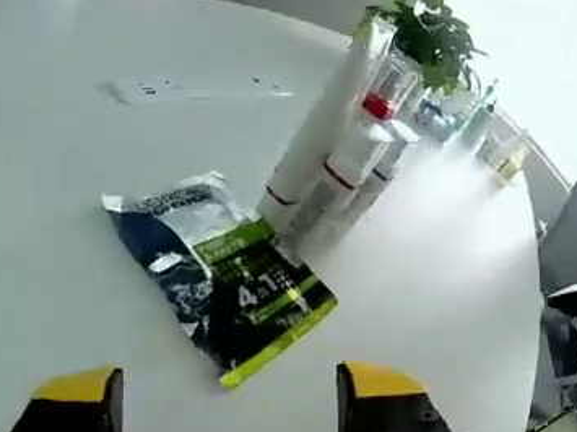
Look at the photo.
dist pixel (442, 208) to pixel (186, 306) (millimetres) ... 450
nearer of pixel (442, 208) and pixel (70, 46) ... pixel (70, 46)
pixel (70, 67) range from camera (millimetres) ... 323
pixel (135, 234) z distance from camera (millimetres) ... 217
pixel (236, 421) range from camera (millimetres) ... 169
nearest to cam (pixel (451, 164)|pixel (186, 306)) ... pixel (186, 306)
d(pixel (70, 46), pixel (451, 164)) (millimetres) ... 776
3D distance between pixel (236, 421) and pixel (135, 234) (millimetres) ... 139
